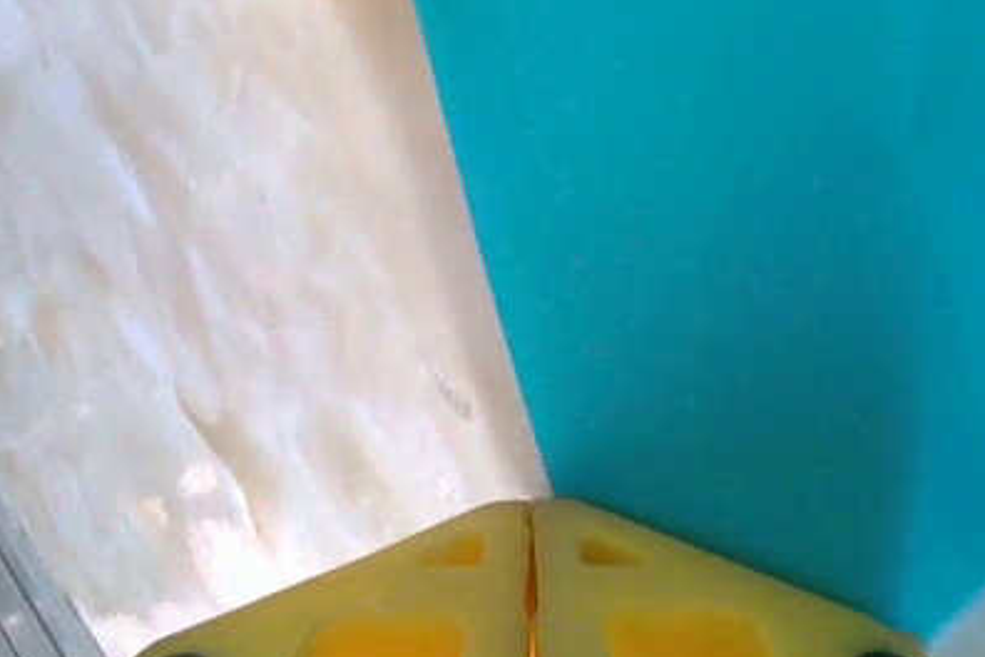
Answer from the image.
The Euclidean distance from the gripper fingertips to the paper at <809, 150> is 4.9 centimetres.
